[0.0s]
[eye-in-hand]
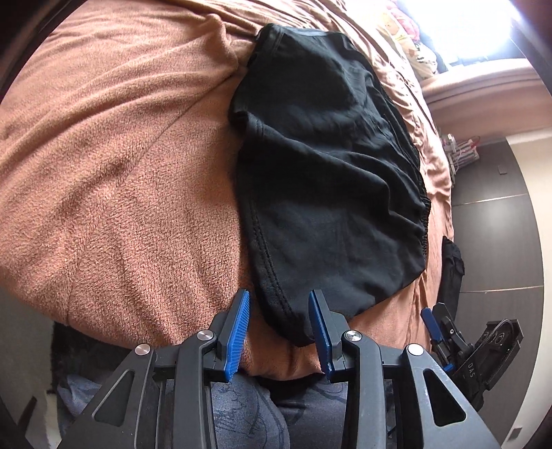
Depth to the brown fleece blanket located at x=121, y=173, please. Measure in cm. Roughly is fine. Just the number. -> 8
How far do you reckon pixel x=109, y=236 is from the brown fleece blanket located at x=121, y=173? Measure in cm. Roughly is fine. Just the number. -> 3
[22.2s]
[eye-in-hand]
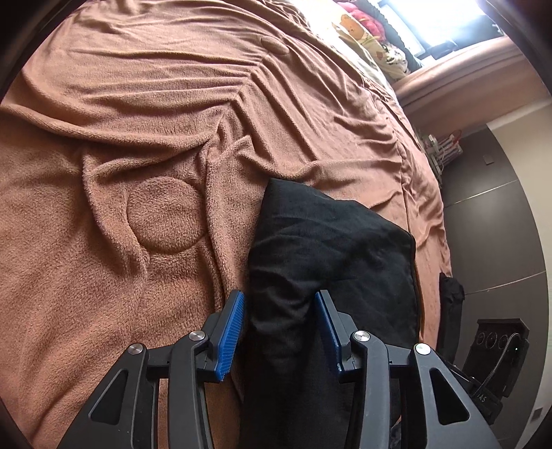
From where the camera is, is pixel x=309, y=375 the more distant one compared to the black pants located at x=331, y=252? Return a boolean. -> false
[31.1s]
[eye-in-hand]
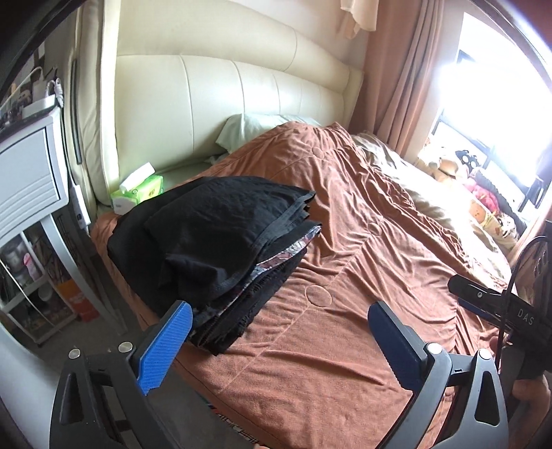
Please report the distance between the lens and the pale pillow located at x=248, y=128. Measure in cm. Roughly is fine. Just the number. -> 62
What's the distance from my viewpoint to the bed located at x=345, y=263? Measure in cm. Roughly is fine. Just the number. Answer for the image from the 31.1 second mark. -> 49
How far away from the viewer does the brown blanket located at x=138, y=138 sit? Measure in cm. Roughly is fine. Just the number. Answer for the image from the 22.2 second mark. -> 10
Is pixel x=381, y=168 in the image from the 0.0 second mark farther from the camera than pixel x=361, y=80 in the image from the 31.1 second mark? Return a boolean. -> false
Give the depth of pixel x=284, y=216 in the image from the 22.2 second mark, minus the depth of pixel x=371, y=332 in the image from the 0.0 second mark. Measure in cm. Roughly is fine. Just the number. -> -5
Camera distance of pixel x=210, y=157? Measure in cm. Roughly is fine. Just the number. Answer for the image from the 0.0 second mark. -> 11
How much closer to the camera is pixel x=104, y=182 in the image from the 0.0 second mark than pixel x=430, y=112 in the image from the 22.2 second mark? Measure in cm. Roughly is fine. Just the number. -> 94
